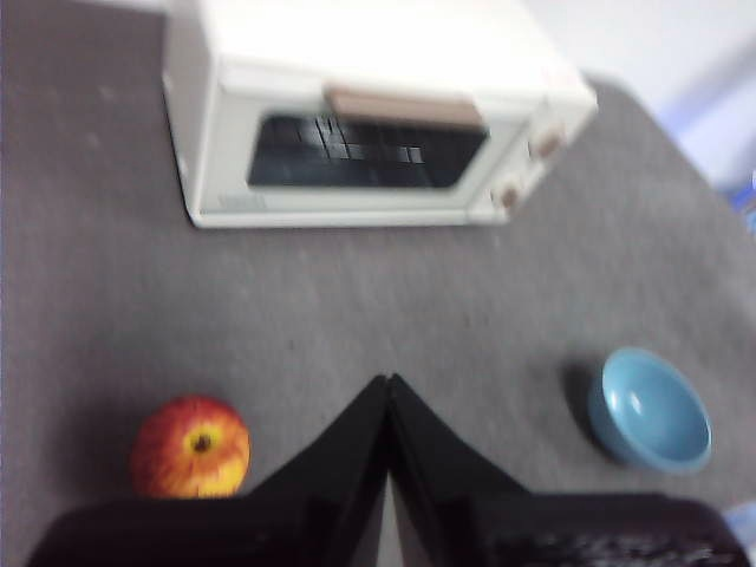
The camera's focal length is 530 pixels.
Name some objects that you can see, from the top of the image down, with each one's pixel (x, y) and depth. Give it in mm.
white toaster oven: [282, 112], 412 mm
blue bowl: [642, 408], 561 mm
red apple: [195, 445], 335 mm

